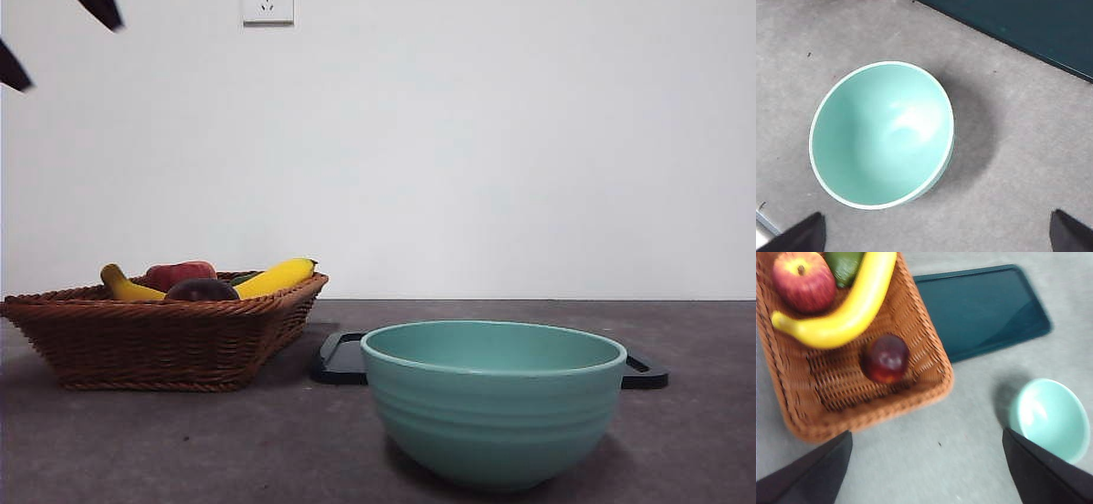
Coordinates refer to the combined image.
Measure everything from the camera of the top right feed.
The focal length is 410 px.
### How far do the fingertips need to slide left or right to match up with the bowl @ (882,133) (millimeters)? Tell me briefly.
51 millimeters left.

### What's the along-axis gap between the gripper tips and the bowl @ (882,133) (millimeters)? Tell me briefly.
241 millimeters ahead.

